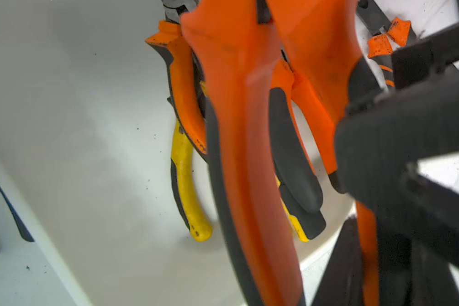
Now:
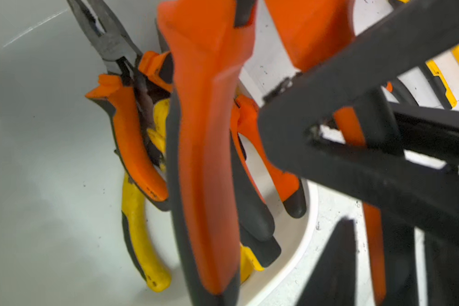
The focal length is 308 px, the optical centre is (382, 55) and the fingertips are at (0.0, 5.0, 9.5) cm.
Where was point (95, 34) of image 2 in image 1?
out of view
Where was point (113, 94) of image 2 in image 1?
[172, 42]
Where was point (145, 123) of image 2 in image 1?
[199, 76]
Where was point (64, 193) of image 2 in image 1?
[118, 133]
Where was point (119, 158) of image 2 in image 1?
[172, 107]
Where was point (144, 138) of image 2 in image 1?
[197, 90]
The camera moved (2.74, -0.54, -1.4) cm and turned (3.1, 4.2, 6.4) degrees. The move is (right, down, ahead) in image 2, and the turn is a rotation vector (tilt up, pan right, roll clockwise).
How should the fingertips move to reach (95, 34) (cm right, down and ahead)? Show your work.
Match in image 1: out of view, so can't triangulate
Depth by eye ≈ 19.9 cm
Right of the camera ≈ -18.7 cm
Down from the camera ≈ -1.2 cm
Offset = (right, down, depth) − fingertips = (-18.7, -1.2, 19.9) − (0.0, 5.0, 9.5) = (-18.7, -6.2, 10.4) cm
Between the fingers? no
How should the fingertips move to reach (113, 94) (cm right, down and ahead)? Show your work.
Match in image 1: (172, 42)
Lens distortion: small
Corrected for the turn = (172, 42) rotated by (-3.1, -4.2, -6.4) degrees = (138, 85)
Shift in x = 138 − 113 = 25 px
Pixels from centre = 138 − 382 = -244 px
Depth = (focal length × move right − pixels from centre × move ahead) / shift = (308 × 2.74 − (-244) × (-1.4)) / 25 = (843.92 − 341.6) / 25 = 502.32 / 25 = 20.1 cm
Right of the camera ≈ -17.7 cm
Down from the camera ≈ 2.4 cm
Offset = (right, down, depth) − fingertips = (-17.7, 2.4, 20.1) − (0.0, 5.0, 9.5) = (-17.7, -2.6, 10.6) cm
Between the fingers? no
